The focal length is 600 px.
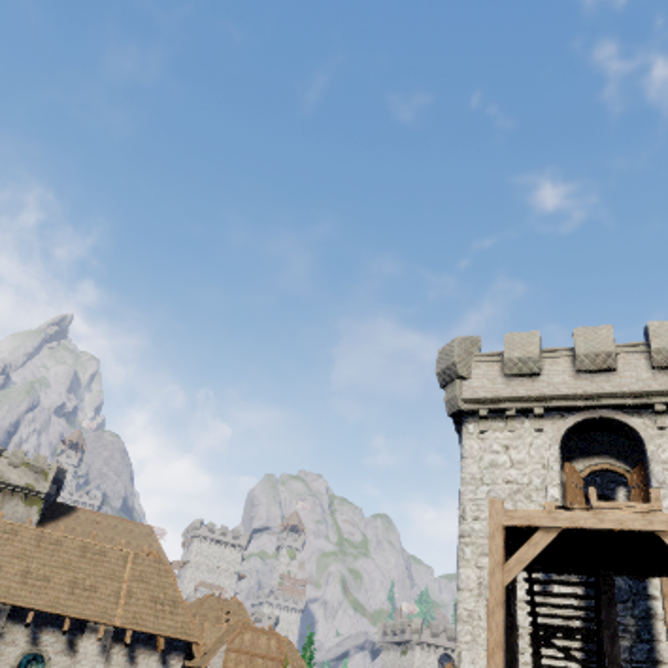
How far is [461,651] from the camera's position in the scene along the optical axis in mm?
19337

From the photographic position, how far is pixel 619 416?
72.9ft

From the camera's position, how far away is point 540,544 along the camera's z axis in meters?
11.1

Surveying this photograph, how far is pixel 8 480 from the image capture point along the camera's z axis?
59593 mm

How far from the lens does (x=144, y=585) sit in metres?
24.1

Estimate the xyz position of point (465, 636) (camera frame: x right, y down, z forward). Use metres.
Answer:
(4.36, 10.22, 19.54)

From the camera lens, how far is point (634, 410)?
73.0ft

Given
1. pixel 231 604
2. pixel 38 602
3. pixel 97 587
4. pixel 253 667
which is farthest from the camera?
pixel 231 604

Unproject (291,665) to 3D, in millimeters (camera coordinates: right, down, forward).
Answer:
(-3309, 25901, 44524)

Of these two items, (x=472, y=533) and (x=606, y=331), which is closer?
(x=472, y=533)

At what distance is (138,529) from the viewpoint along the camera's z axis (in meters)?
65.7

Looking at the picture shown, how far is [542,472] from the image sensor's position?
21957 mm

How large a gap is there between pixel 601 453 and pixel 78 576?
20989mm

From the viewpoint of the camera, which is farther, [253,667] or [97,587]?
[253,667]

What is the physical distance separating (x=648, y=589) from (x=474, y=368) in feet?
32.2

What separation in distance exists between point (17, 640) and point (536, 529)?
19657mm

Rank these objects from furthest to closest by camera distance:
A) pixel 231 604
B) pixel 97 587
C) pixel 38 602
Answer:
pixel 231 604 > pixel 97 587 > pixel 38 602

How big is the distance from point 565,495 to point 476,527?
370 centimetres

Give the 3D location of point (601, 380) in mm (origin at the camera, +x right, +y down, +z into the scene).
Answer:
(9839, 1892, 22819)

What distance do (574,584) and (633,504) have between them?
5.19 meters

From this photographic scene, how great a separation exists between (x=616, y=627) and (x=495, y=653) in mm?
3802

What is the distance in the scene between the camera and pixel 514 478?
2215cm

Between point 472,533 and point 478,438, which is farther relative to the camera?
point 478,438
